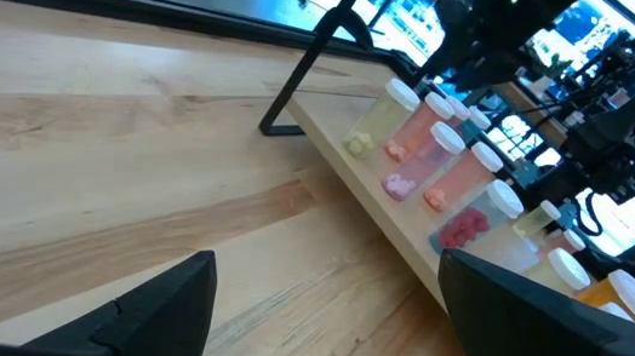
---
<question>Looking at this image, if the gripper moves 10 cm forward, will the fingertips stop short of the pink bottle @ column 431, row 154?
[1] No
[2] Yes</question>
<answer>2</answer>
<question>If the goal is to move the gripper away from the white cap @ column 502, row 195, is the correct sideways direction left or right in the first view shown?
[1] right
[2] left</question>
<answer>2</answer>
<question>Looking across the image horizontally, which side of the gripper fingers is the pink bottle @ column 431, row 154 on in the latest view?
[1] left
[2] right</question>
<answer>2</answer>
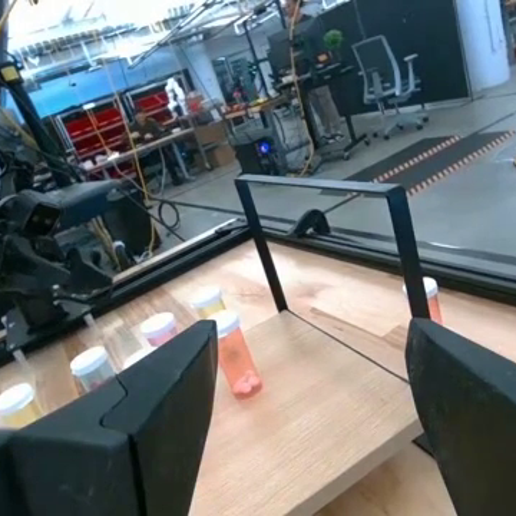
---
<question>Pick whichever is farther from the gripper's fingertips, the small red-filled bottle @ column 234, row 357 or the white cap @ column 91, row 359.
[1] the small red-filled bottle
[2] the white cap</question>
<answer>2</answer>
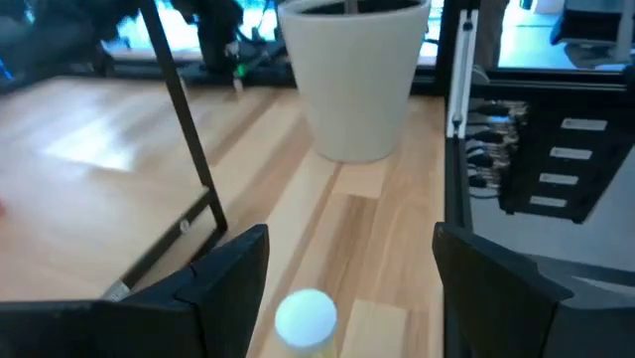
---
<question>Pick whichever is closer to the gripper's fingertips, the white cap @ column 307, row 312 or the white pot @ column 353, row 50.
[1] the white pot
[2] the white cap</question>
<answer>2</answer>
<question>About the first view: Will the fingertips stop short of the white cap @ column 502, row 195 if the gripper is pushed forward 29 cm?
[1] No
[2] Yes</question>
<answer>1</answer>
